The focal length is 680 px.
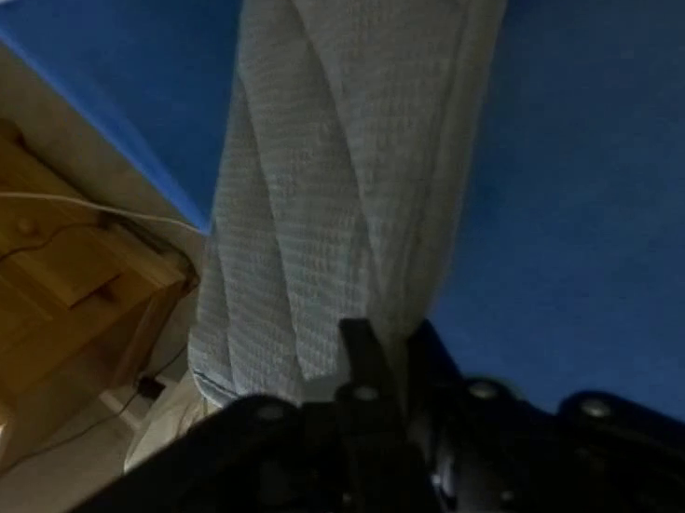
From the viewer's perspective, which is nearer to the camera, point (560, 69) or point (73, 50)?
point (560, 69)

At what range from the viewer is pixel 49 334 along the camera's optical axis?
125.8 centimetres

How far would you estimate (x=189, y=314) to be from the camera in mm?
1691

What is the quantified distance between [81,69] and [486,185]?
0.794ft

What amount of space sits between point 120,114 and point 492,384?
329 millimetres

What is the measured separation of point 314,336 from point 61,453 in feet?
5.117

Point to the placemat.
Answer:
[327,145]

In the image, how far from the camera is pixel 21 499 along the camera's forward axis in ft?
4.647

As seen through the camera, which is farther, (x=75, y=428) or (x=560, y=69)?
(x=75, y=428)

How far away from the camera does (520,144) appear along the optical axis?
342 mm

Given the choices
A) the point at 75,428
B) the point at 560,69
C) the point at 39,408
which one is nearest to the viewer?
the point at 560,69

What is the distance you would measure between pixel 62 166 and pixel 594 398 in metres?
1.651

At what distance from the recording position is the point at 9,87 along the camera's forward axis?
60.84 inches

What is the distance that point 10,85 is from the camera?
5.062 ft

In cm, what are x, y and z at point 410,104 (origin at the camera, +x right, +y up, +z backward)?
(1.6, 3.8, -17.4)

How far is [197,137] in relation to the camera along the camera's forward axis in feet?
1.283

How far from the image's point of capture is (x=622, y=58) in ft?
1.030

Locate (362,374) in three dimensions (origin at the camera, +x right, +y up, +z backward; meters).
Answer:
(0.004, -0.024, -0.139)
